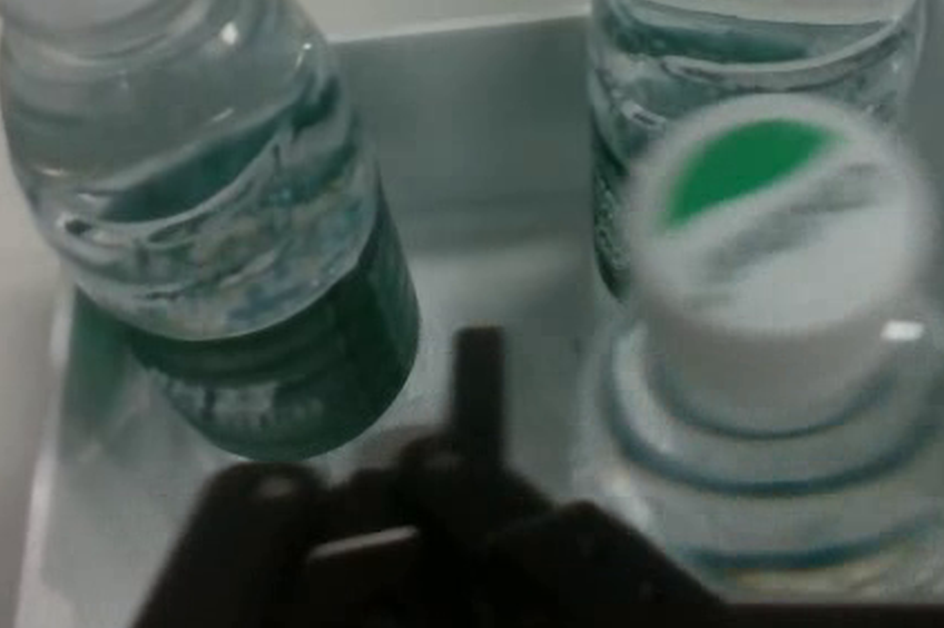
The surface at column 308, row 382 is 3 inches above the table.
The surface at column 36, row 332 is 0 inches above the table.
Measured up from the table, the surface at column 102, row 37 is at 7 inches.
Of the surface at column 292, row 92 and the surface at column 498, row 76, the surface at column 498, row 76 is lower.
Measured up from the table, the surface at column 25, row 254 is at 0 inches.
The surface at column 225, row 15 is 6 inches above the table.
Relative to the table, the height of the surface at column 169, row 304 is 4 inches.
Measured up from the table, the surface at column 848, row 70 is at 5 inches.
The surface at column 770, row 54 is 5 inches above the table.
